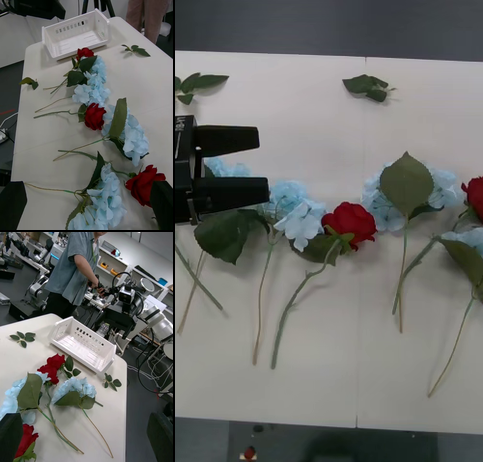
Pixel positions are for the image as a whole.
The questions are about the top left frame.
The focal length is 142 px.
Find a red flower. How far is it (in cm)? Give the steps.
Pixel: (144, 185)
Edge pixels: (135, 198), (161, 173)
Apparent span = √((161 - 135)² + (198 - 173)²) = 36 px
True span ≈ 8.2 cm
Depth = focal length · true span / apparent span = 142 · 8.2 / 36 = 32.3 cm
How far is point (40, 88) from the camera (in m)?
0.698
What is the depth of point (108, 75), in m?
0.647
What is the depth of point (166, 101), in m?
0.493
